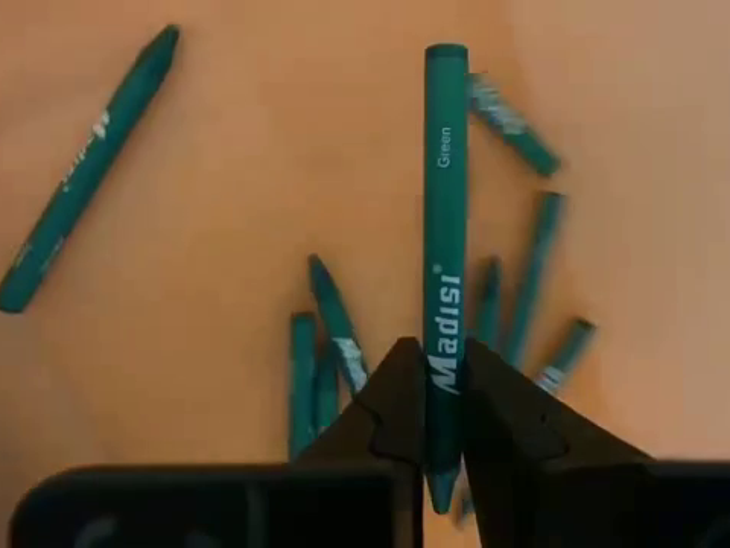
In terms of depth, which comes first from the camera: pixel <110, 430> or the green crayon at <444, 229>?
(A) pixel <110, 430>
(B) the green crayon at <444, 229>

(B) the green crayon at <444, 229>

